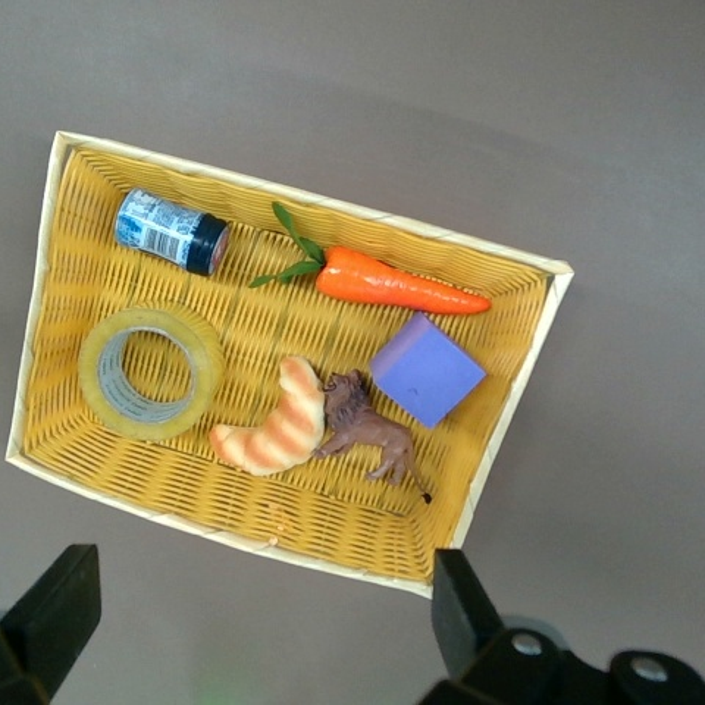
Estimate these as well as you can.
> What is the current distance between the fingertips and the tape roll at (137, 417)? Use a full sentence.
The tape roll lies roughly 34.0cm from the fingertips.
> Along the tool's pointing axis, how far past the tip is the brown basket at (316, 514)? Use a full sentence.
Looking down the gripper's axis, the fingertips are behind the brown basket by 33.2cm.
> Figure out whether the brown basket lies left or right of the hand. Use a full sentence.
Relative to the gripper, the brown basket is on the right.
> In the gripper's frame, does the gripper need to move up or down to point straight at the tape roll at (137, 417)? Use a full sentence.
For pointing at the tape roll at (137, 417), the required vertical shift in the end effector's frame is down.
